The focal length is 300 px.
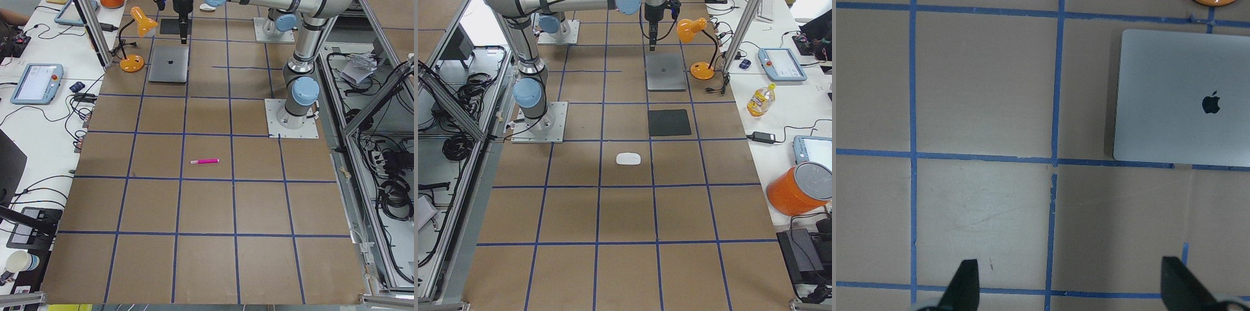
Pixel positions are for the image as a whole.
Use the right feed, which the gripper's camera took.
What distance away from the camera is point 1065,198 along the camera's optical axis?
527 mm

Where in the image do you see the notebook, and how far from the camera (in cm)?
(1183,98), 49.9 cm

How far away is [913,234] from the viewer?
53.3 cm

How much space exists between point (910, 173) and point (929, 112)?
112 millimetres

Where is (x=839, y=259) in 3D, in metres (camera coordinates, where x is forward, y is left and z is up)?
(0.537, 0.369, -0.183)

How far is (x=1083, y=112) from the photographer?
1.677ft

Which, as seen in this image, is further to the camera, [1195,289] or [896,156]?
[896,156]

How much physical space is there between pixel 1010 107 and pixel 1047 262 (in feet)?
0.922

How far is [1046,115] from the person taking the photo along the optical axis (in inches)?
20.14

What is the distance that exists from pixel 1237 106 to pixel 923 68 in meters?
0.529

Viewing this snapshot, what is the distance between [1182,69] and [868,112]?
53.2cm

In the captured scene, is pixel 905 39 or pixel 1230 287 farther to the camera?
pixel 1230 287

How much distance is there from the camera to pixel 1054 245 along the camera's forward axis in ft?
1.760

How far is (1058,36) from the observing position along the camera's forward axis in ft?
1.631

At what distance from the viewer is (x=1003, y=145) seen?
0.517m

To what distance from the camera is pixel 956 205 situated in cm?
52.7

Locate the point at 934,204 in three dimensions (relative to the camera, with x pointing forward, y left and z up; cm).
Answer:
(52.7, 19.3, -8.2)

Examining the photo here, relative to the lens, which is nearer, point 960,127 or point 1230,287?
point 960,127
